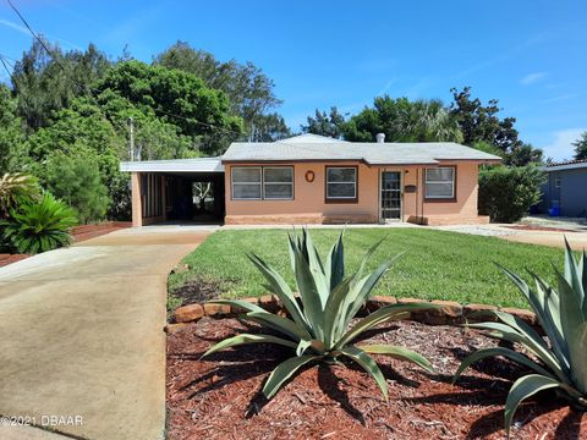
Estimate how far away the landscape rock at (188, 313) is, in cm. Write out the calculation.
Edges: (173, 317), (203, 309)
Real span ≈ 30.6 cm
Span in the image = sqrt((203 - 173)^2 + (317 - 309)^2) = 31 px
Focal length ≈ 420 px
Distance = focal length * real span / span in the image = 420 * 30.6 / 31 = 414.6 cm
